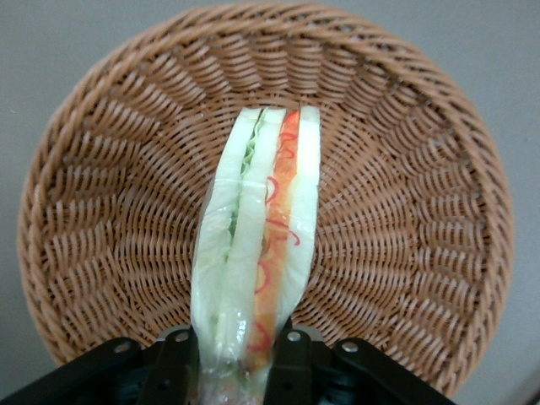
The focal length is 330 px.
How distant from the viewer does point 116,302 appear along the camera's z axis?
0.24m

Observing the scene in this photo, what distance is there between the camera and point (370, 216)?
0.23m

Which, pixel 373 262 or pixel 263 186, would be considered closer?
pixel 263 186

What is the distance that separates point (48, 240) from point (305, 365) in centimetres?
17.9

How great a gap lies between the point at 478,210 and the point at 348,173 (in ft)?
0.26

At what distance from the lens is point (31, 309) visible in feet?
0.65

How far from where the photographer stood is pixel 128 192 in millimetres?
230

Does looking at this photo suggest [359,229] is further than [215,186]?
Yes

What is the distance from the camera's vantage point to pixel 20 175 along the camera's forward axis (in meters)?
0.24

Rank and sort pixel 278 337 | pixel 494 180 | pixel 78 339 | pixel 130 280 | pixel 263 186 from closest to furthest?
1. pixel 278 337
2. pixel 263 186
3. pixel 494 180
4. pixel 78 339
5. pixel 130 280

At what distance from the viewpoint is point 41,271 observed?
19.5 centimetres

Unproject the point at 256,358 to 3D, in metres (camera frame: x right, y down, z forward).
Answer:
(-0.006, 0.058, 0.126)

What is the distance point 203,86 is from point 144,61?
0.132 ft

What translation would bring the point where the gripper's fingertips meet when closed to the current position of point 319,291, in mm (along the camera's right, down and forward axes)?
(47, 11, 80)

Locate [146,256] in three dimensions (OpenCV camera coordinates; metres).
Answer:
(-0.091, 0.035, 0.235)

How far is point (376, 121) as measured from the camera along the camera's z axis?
214 mm

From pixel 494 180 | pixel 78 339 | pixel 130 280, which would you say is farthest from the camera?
pixel 130 280

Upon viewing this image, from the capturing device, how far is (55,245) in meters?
0.20

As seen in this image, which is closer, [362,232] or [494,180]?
[494,180]

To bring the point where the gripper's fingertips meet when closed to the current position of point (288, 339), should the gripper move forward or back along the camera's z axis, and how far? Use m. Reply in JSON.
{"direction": "back", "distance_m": 0.048}

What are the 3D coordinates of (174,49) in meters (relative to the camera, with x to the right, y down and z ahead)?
(-0.053, -0.086, 0.177)

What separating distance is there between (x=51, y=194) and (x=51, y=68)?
9.8cm

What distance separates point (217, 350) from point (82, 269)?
0.14 metres

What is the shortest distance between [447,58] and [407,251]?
139mm

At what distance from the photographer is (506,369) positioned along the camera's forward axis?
27.0 centimetres

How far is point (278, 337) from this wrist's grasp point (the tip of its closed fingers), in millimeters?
44

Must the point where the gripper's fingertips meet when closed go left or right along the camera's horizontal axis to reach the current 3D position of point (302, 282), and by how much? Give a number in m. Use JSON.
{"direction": "right", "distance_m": 0.025}
